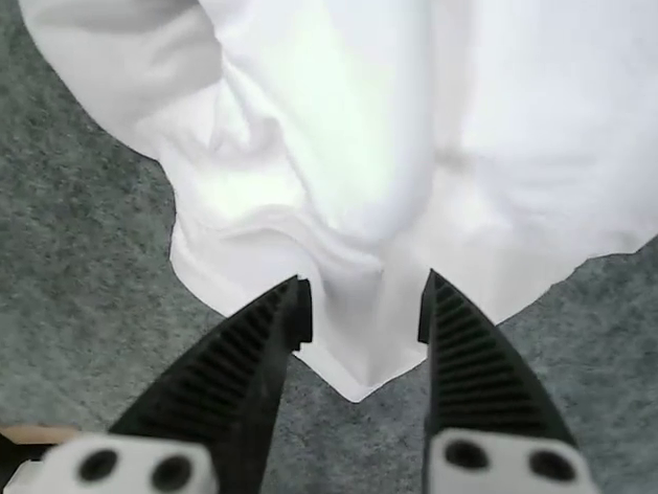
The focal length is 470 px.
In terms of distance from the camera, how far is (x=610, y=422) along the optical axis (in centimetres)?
21.5

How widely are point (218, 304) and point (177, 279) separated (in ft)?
0.072

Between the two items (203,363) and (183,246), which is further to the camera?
(183,246)

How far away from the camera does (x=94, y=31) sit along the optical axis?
4.89 inches

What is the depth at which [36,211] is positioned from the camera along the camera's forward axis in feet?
0.588

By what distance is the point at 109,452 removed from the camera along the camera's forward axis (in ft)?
0.251

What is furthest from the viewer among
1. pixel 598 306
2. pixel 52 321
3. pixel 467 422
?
pixel 52 321

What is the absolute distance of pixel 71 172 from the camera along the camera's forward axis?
170mm

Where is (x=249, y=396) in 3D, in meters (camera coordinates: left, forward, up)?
(0.016, 0.093, -0.029)

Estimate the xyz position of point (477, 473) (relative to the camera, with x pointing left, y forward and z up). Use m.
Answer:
(-0.022, 0.072, -0.034)

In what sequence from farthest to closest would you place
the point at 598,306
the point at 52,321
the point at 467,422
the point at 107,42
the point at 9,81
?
the point at 52,321, the point at 598,306, the point at 9,81, the point at 107,42, the point at 467,422

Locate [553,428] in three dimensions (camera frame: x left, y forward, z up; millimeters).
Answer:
(-37, 80, -30)

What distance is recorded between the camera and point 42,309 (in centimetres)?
20.4

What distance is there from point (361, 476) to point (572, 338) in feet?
0.418

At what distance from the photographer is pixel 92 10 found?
0.120 m

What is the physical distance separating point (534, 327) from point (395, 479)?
0.374 feet

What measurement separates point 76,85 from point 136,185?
45 millimetres

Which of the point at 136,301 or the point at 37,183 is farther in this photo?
the point at 136,301

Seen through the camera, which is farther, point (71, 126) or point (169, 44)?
point (71, 126)

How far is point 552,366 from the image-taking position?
20.0 cm

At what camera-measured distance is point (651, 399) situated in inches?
8.14

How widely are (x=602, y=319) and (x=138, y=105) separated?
0.183 metres

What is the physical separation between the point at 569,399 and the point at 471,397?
0.148m
